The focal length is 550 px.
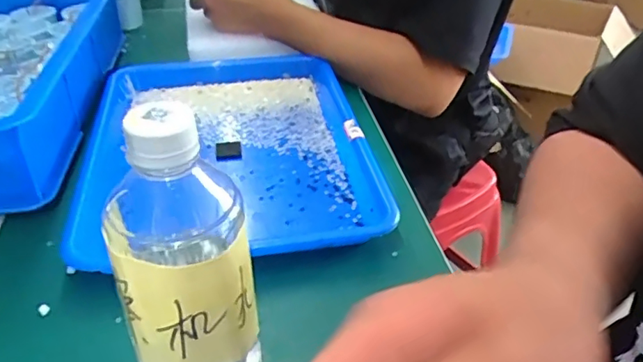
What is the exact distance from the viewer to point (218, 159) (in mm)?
524

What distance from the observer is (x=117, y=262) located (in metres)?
0.248

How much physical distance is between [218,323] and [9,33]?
0.510 m

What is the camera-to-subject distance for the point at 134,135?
22.2 cm

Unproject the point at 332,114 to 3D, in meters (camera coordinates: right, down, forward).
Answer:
(0.013, -0.073, 0.602)

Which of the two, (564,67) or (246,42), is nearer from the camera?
(246,42)

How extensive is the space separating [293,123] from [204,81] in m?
0.129

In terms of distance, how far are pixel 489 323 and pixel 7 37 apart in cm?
62.6

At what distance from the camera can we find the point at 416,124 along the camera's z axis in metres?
0.776

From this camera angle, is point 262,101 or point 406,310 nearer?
point 406,310

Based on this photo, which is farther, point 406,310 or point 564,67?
point 564,67

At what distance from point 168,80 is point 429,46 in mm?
297

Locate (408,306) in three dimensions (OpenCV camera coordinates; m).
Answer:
(0.028, 0.040, 0.177)

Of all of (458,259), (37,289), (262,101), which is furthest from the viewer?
(458,259)

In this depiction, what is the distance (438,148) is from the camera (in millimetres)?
808

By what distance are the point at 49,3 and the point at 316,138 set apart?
37.7cm

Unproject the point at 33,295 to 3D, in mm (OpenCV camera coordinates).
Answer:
(-206, 82, 393)

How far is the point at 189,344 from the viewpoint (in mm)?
272

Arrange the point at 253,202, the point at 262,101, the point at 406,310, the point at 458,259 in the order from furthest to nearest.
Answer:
1. the point at 458,259
2. the point at 262,101
3. the point at 253,202
4. the point at 406,310

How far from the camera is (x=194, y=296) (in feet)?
0.835

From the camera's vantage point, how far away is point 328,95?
0.635m

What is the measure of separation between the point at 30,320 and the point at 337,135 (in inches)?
12.69

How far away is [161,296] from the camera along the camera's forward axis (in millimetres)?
250
